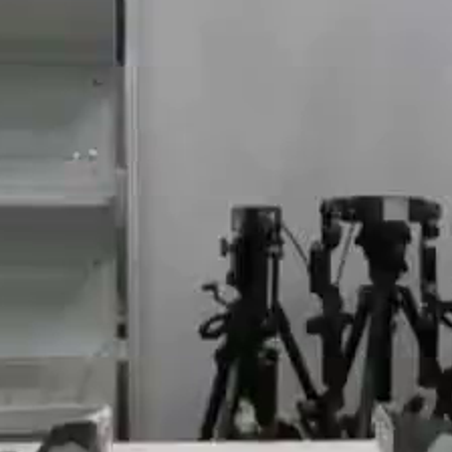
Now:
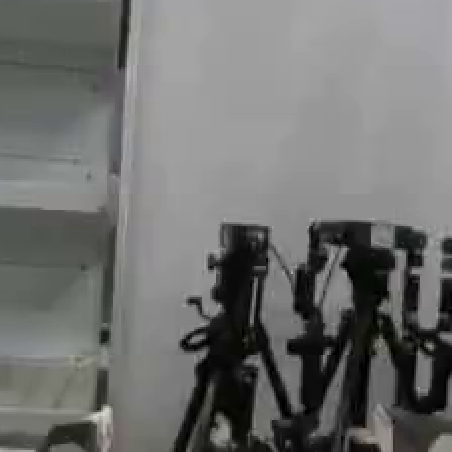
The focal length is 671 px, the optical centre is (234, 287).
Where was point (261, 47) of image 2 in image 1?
[260, 28]
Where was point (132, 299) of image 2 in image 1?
[148, 291]
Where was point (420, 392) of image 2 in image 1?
[444, 365]
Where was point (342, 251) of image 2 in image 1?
[355, 227]
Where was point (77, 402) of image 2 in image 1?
[99, 395]
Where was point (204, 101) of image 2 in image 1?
[207, 88]
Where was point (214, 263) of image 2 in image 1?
[227, 248]
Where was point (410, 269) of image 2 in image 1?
[426, 241]
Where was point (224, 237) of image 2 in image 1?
[236, 220]
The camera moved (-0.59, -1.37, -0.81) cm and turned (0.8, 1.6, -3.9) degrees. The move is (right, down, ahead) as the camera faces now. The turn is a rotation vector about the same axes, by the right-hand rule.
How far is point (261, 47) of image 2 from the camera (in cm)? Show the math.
Match in image 1: (260, 28)
Lens distortion: small
Without the rotation = (260, 28) rotated by (-0.8, -1.6, 3.9) degrees = (258, 41)
Disparity in y = 41 - 47 = -6 px, too small to triangulate
Estimated depth ≈ 170.1 cm
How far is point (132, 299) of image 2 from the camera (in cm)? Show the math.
Match in image 1: (148, 291)
Lens distortion: small
Without the rotation = (148, 291) rotated by (-0.8, -1.6, 3.9) degrees = (128, 294)
Disparity in y = 294 - 299 = -5 px, too small to triangulate
Estimated depth ≈ 163.2 cm
